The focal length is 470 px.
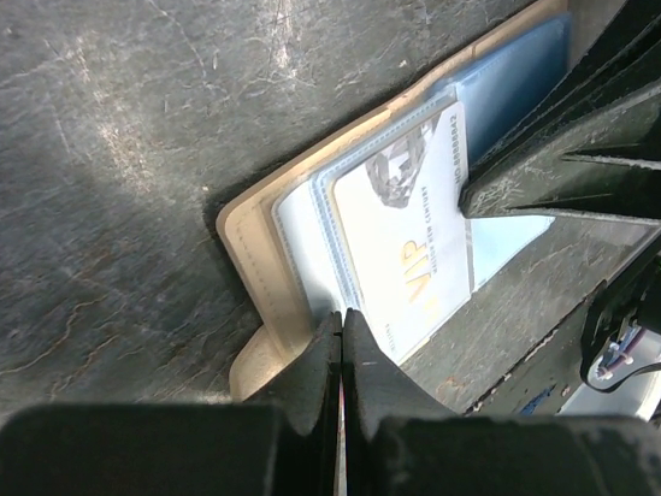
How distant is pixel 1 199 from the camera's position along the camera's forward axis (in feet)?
0.282

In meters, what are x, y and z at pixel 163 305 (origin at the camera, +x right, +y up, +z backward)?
(-0.040, -0.014, -0.115)

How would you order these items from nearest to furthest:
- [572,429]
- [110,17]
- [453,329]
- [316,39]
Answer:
[572,429] → [110,17] → [316,39] → [453,329]

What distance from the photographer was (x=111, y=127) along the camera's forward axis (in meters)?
0.094

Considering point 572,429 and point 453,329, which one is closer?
point 572,429

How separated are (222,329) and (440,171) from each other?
0.279ft

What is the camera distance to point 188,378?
0.127m

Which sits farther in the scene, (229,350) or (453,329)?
(453,329)

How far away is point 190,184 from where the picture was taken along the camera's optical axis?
4.28 inches

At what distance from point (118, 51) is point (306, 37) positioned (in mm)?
44

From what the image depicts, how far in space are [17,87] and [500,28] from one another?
0.143 metres

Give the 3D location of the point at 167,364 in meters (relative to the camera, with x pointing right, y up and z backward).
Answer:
(-0.042, -0.030, -0.122)

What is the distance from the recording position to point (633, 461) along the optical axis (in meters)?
0.031

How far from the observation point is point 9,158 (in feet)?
0.278

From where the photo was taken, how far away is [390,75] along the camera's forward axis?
137 millimetres

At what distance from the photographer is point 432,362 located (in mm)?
218

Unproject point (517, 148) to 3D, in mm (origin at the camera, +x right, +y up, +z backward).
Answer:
(63, 33, -157)

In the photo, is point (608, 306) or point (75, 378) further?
point (608, 306)

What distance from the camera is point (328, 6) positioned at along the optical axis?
11.6cm

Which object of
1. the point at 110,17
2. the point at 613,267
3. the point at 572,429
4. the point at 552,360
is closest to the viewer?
the point at 572,429

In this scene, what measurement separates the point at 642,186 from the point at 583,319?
0.221 meters

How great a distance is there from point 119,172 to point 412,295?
0.111 metres
